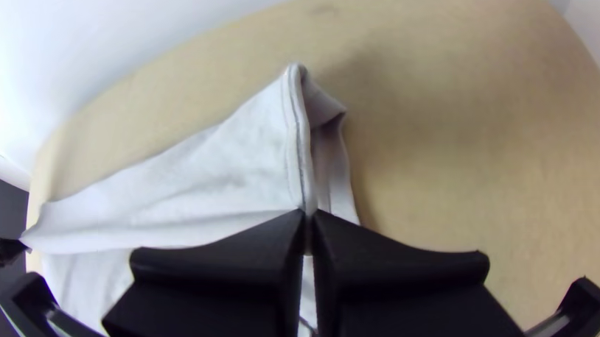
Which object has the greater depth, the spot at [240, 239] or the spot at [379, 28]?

the spot at [379, 28]

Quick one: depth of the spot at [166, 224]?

roughly 19.3 cm

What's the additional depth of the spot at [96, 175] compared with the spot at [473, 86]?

roughly 11.2 cm

